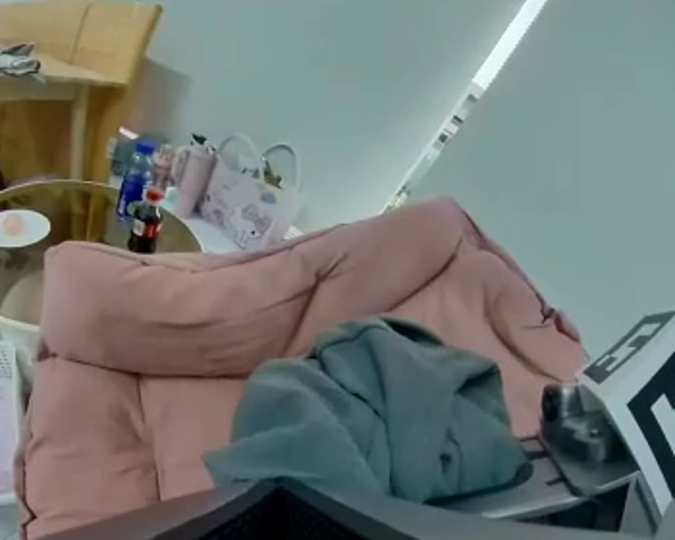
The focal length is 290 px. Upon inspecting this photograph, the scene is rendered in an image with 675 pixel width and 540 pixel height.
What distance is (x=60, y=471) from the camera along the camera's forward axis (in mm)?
188

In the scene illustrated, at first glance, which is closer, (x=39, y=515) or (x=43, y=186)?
(x=39, y=515)

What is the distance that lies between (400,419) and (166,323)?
32.7 cm

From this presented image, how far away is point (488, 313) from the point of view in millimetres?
462

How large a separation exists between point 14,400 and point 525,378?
97.4 centimetres

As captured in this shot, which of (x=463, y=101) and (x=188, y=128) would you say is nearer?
(x=463, y=101)

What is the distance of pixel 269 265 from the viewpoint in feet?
1.51

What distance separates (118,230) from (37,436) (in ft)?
1.81

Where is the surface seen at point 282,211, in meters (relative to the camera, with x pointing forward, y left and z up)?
(0.896, 0.162, 0.183)

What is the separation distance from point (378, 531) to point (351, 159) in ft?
3.22

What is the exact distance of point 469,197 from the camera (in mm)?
792

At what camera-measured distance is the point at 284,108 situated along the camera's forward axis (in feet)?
3.06

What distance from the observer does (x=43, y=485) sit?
166mm

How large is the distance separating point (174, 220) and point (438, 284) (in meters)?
0.70

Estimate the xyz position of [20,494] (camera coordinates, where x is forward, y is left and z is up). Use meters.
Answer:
(0.142, 0.362, -0.244)

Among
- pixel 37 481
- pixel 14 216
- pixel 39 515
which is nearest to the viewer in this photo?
pixel 39 515

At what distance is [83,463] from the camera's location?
21.2 centimetres

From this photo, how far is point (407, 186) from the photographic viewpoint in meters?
0.94

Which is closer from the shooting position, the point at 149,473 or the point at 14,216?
the point at 149,473

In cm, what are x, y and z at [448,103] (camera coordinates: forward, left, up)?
(84.1, -33.2, 49.0)

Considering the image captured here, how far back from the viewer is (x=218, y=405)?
0.40 m

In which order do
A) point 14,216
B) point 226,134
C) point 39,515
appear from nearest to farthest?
point 39,515, point 14,216, point 226,134

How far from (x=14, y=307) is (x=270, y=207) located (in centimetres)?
73.7
